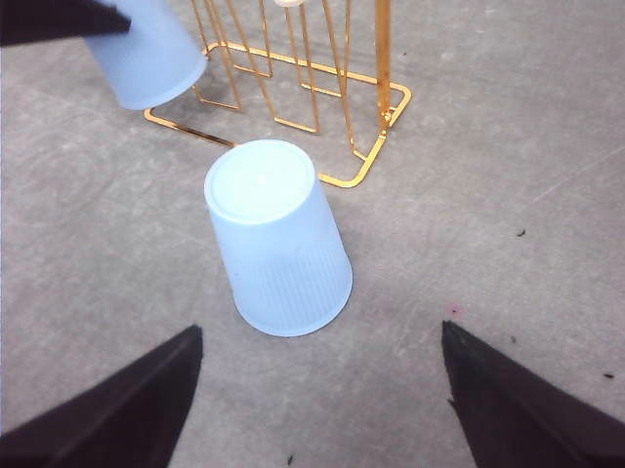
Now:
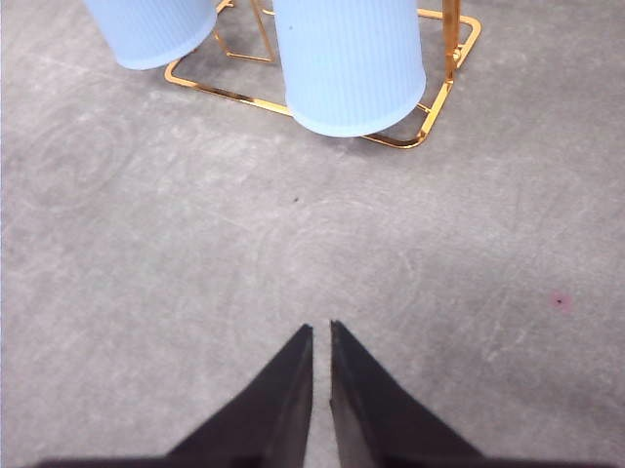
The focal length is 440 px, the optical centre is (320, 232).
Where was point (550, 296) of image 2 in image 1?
[447, 307]
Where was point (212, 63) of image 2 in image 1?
[187, 107]
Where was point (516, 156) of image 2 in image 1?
[430, 198]
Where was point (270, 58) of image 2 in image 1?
[237, 106]
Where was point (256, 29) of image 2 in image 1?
[227, 81]
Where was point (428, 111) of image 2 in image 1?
[365, 159]
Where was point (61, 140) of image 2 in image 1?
[45, 165]
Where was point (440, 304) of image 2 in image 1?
[364, 312]
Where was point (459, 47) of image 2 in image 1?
[391, 109]
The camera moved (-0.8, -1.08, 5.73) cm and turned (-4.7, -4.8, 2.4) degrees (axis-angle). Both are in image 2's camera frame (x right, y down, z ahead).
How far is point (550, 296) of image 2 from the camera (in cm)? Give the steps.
In image 1: (447, 307)
Lens distortion: small
Without the rotation = (447, 307) rotated by (4.7, 4.8, -2.4) degrees = (489, 266)
Disparity in x = 489 − 550 = -61 px
Pixels from centre = 489 − 320 = 169 px
Depth = (focal length × move right − pixels from centre × move ahead) ÷ disparity = (440 × (-0.8) − 169 × 5.73) ÷ (-61) = (-352 − 968.37) ÷ (-61) = -1320.37 ÷ (-61) = 21.6 cm
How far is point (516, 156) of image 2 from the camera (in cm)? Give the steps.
In image 1: (430, 198)
Lens distortion: small
Without the rotation = (430, 198) rotated by (4.7, 4.8, -2.4) degrees = (469, 154)
Disparity in x = 469 − 516 = -47 px
Pixels from centre = 469 − 320 = 149 px
Depth = (focal length × move right − pixels from centre × move ahead) ÷ disparity = (440 × (-0.8) − 149 × 5.73) ÷ (-47) = (-352 − 853.77) ÷ (-47) = -1205.77 ÷ (-47) = 25.7 cm
